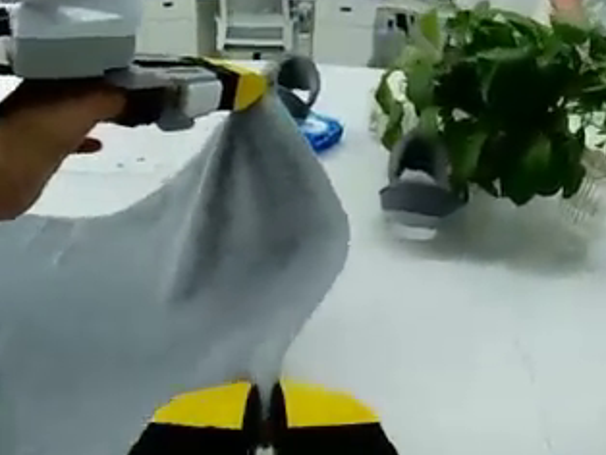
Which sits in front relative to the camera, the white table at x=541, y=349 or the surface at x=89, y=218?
The white table at x=541, y=349, it seems.

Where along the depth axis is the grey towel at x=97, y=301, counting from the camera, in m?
That's 0.37 meters.

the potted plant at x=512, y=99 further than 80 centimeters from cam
Nope

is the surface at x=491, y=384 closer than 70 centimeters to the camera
Yep

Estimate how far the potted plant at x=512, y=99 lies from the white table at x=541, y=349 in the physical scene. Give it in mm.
It comes to 277 millimeters.

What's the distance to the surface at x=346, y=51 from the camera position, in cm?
Maybe 256 centimeters.

